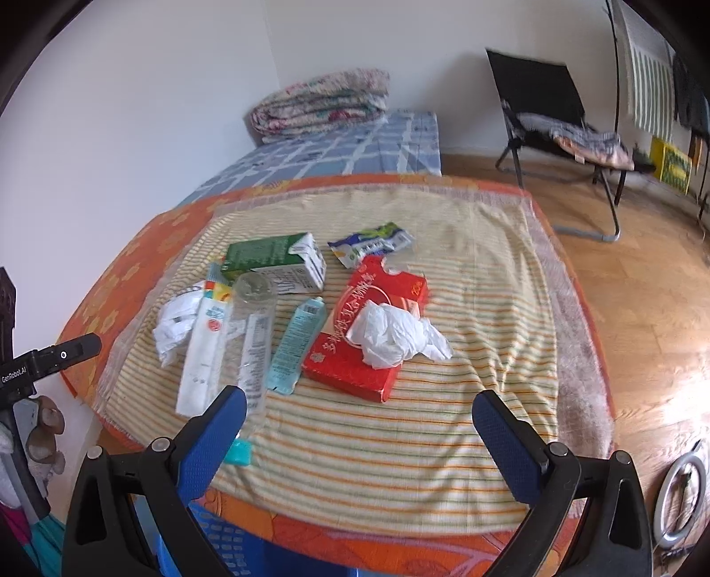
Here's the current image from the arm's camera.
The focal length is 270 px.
grip width for the tissue at x=390, y=335 (mm) ... 44
estimated depth of the red box (mm) ... 227
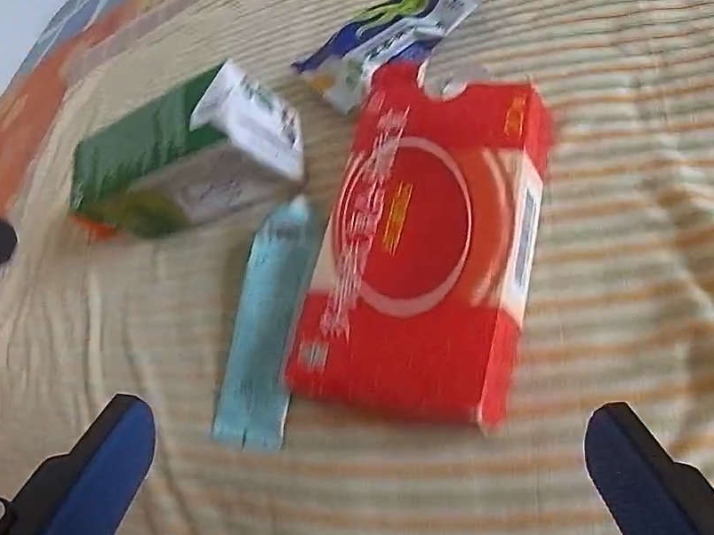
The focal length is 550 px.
grip width for the red box (mm) ... 78
estimated depth of the red box (mm) ... 181
